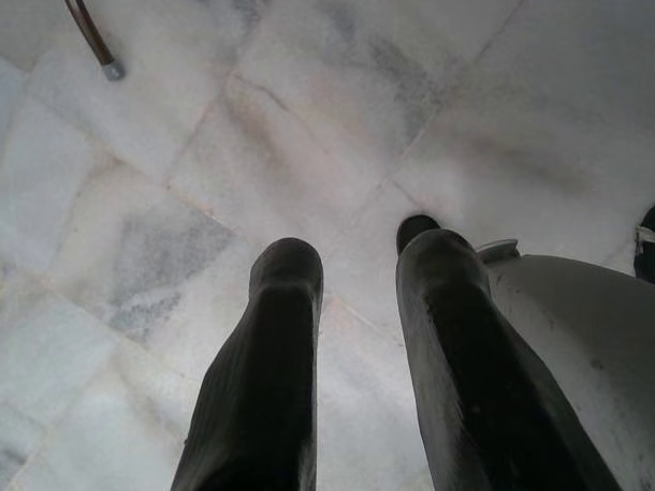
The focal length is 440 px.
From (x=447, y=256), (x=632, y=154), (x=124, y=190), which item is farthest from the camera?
(x=124, y=190)

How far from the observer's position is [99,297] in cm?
64.2

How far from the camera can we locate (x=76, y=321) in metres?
0.65

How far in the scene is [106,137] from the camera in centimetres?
60.3

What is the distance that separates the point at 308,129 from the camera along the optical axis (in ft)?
1.87

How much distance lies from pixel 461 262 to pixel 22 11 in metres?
0.74

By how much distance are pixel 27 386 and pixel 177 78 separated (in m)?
0.52

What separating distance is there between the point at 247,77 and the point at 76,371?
50.4 centimetres

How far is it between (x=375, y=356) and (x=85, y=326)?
43.0 cm

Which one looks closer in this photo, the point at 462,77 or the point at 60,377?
the point at 462,77

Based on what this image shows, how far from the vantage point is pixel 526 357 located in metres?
0.06

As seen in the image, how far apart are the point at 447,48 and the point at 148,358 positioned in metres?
0.59

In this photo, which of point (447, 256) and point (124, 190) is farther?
point (124, 190)

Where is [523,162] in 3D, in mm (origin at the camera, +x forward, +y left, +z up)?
(539, -243, 103)

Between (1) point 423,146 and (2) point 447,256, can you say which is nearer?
(2) point 447,256

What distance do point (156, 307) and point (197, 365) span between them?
0.10 m

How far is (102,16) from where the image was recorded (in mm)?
574

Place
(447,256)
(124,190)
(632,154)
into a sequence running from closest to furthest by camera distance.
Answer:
1. (447,256)
2. (632,154)
3. (124,190)

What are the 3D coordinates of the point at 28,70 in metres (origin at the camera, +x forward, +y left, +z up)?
(0.598, 0.412, 0.242)

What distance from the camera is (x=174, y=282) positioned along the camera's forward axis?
0.62 metres

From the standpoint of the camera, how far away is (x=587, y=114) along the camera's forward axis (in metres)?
0.52

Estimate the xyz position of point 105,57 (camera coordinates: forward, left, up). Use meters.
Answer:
(0.552, 0.282, 0.240)

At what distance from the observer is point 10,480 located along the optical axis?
69.7cm
